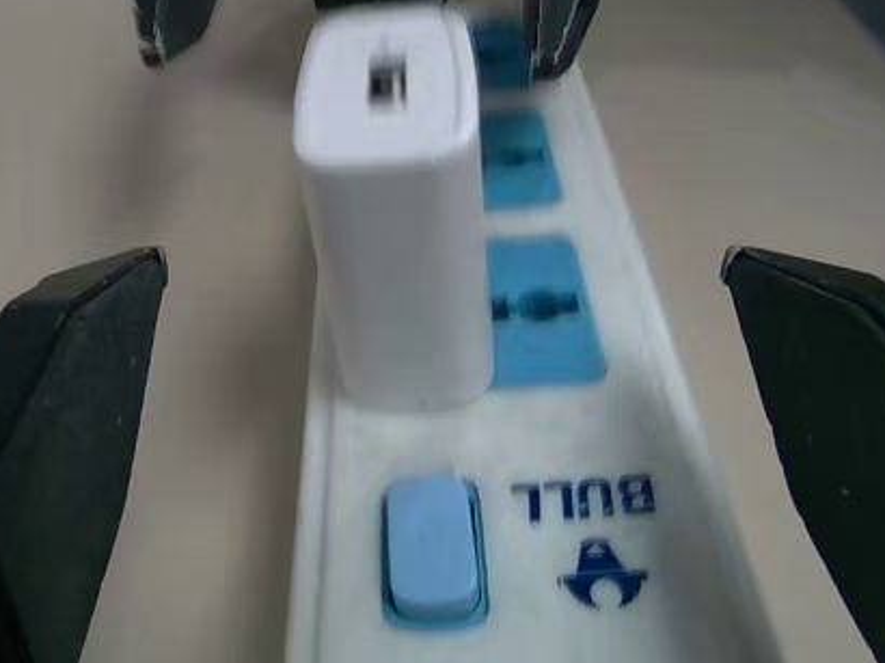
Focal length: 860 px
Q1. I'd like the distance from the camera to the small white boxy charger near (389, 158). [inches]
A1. 3.9 inches

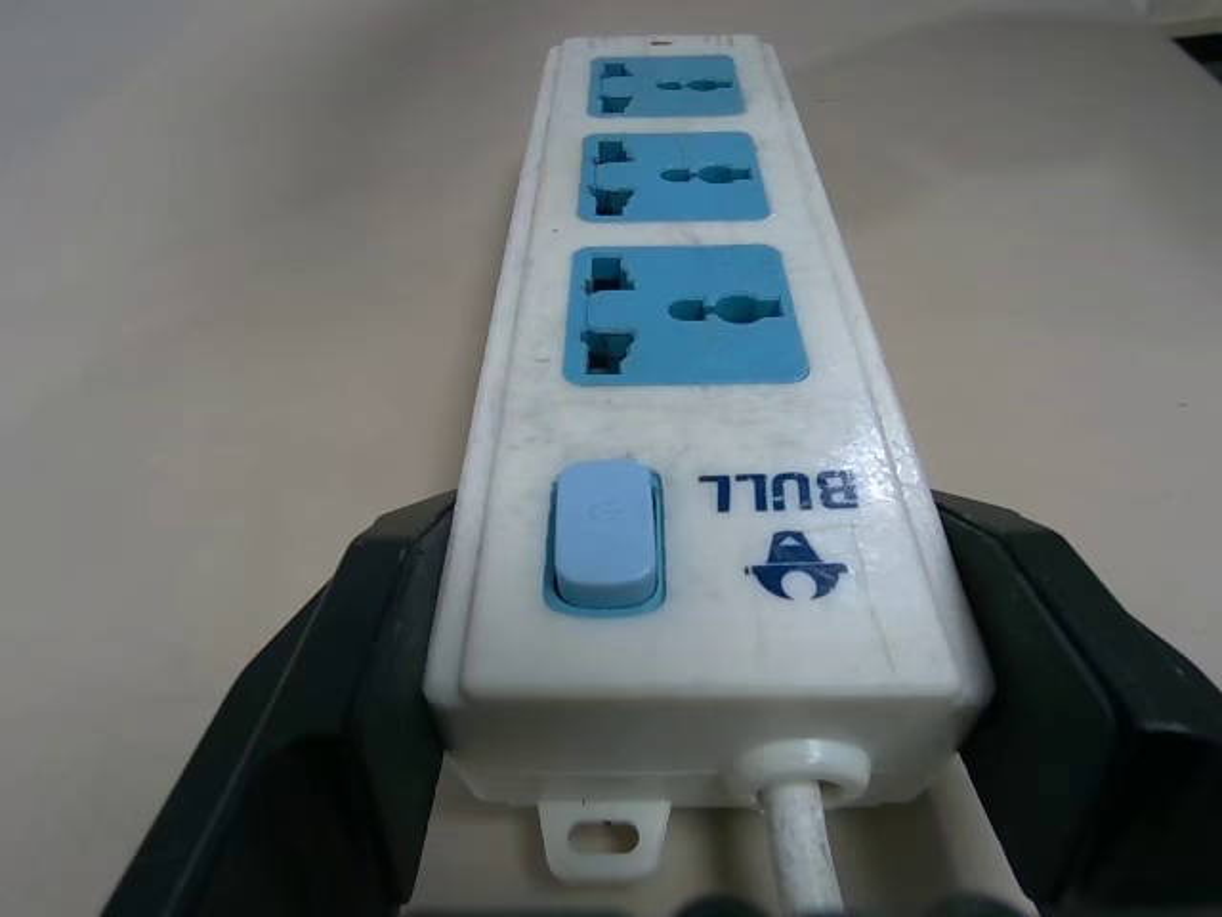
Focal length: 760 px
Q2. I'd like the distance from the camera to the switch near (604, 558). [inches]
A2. 3.0 inches

